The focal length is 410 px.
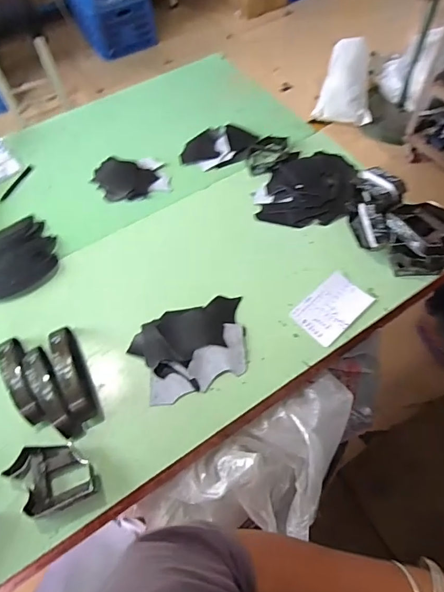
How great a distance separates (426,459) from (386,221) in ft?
2.746

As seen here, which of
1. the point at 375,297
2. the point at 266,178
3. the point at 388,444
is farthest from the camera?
the point at 388,444

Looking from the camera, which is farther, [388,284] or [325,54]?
[325,54]

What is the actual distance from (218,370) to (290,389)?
0.470ft

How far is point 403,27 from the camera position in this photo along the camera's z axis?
2.138m

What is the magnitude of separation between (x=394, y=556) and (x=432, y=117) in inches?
68.81

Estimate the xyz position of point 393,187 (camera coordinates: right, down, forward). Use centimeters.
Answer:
(37.3, -23.5, 86.3)

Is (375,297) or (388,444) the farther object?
(388,444)

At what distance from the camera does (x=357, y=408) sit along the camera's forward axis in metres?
0.902

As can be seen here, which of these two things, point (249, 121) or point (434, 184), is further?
point (434, 184)

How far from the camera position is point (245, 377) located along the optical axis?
2.629 feet

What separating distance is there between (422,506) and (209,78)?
1433 millimetres

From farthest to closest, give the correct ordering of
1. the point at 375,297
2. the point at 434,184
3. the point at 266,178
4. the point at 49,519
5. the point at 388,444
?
the point at 434,184
the point at 388,444
the point at 266,178
the point at 375,297
the point at 49,519

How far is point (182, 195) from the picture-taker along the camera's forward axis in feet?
3.405

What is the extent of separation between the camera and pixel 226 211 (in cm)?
100.2

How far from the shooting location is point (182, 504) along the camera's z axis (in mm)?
740

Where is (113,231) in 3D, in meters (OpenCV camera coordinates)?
(-0.263, -0.159, 1.005)

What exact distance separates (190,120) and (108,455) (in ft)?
2.979

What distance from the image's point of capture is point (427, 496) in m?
1.211

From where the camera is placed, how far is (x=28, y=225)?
3.327ft

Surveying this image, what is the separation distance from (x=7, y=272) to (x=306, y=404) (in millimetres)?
701

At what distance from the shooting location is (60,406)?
0.730 meters

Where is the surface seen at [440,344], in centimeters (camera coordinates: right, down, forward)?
(81.9, 18.1, 152.5)
